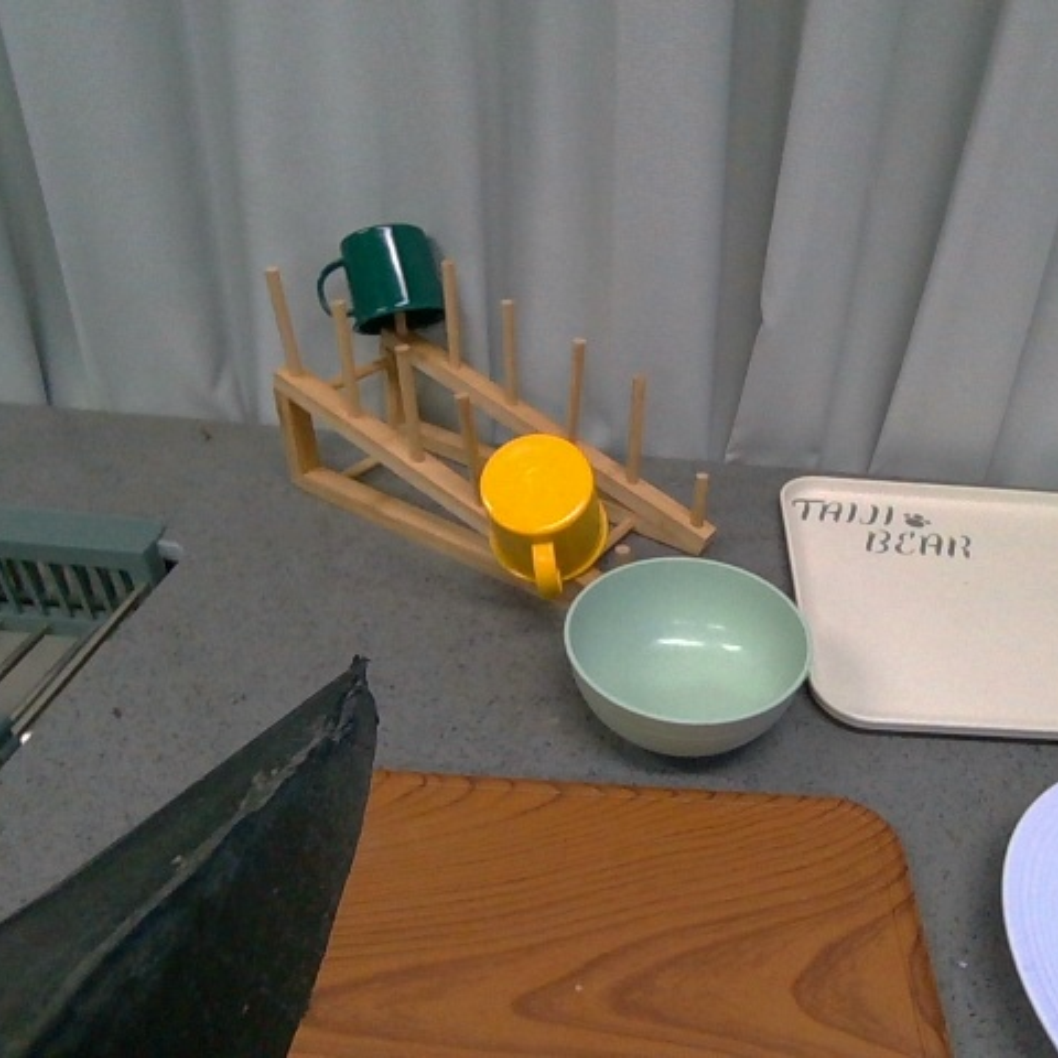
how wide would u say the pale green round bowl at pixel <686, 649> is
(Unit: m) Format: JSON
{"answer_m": 0.132}
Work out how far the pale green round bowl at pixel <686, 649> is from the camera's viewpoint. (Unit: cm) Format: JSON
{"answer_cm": 54.0}
